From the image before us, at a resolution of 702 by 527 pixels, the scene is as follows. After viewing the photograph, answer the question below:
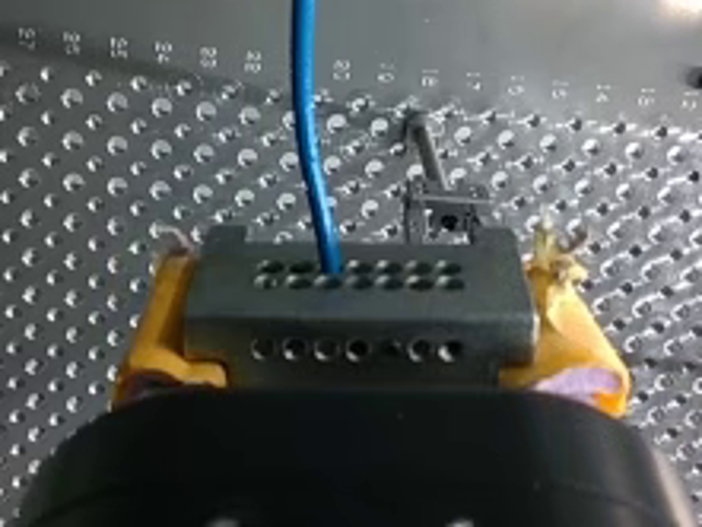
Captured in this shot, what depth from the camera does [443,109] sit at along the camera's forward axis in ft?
1.430

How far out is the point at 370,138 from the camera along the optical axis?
1.445 ft

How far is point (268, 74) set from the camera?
42.7cm

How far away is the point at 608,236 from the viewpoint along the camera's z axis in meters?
0.462

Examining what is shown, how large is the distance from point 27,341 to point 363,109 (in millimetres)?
206

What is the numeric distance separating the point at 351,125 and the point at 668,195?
15.8cm

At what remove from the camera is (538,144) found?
17.43 inches

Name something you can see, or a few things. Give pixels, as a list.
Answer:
- blue cable (309,46)
- dark grey connector (354,284)

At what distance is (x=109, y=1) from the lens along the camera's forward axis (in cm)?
41.3

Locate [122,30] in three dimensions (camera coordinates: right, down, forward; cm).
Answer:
(-10.1, -10.3, 41.9)

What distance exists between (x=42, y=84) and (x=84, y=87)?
18mm

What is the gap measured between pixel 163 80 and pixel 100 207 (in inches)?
2.81

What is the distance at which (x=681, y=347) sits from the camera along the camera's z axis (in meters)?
0.488

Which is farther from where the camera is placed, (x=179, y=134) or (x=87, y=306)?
(x=87, y=306)

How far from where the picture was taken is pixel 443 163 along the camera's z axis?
44.7 centimetres

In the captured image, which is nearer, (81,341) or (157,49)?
(157,49)

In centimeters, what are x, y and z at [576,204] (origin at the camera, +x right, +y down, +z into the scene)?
(10.8, -2.8, 45.5)
